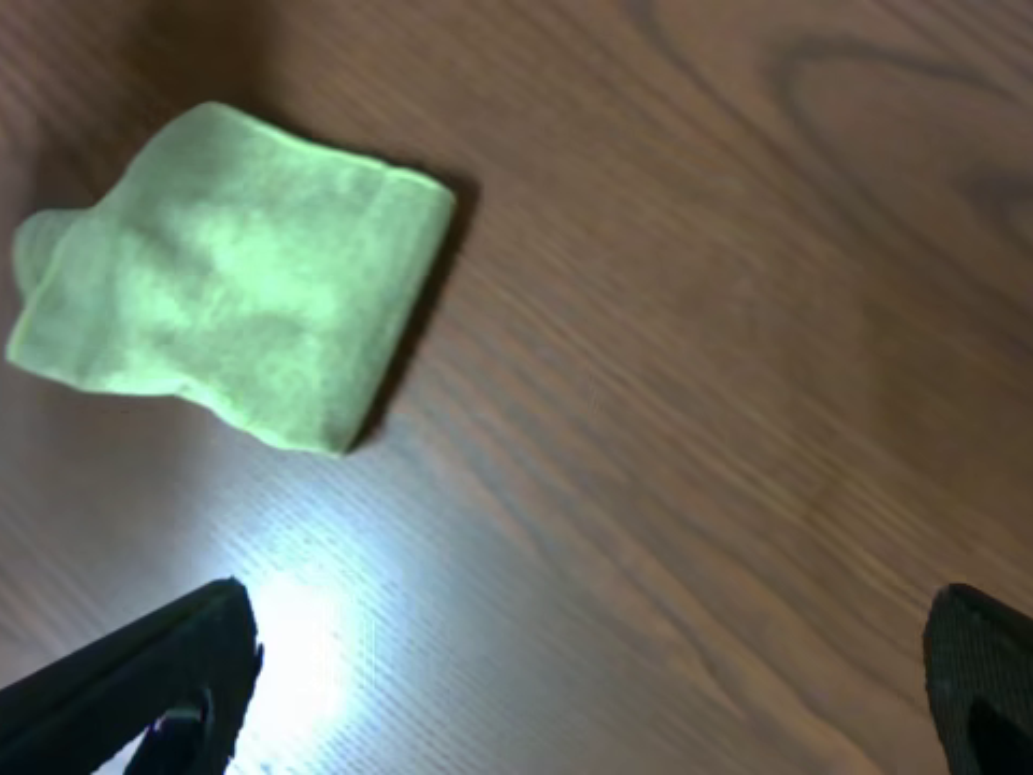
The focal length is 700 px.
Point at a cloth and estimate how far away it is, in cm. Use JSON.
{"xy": [222, 289], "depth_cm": 30.1}
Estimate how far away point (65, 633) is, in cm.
32.7
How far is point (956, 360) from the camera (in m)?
0.29
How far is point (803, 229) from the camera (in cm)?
30.6
